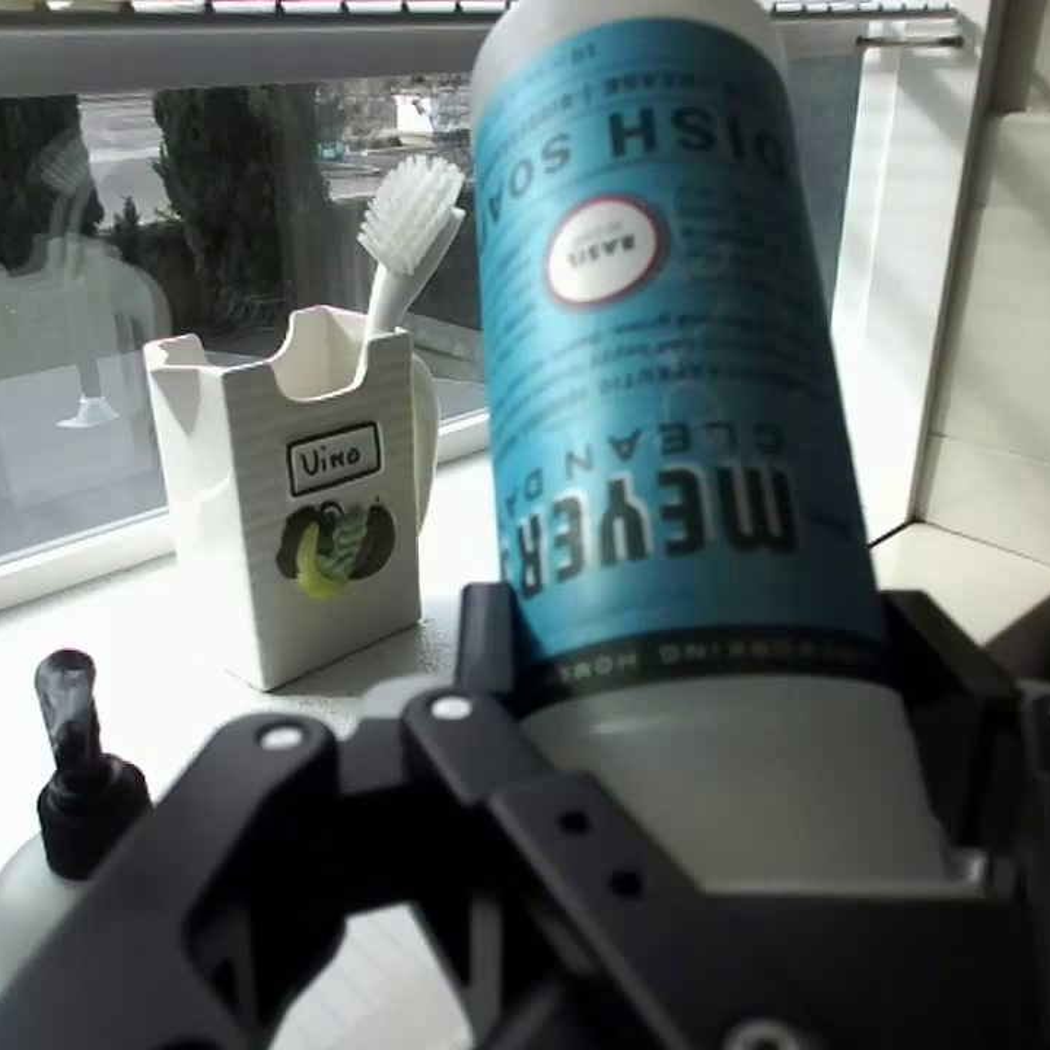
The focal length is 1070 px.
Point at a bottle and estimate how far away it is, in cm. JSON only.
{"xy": [708, 694], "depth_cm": 13.1}
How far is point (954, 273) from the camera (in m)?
0.697
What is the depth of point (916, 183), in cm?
68.7
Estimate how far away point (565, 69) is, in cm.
16.9
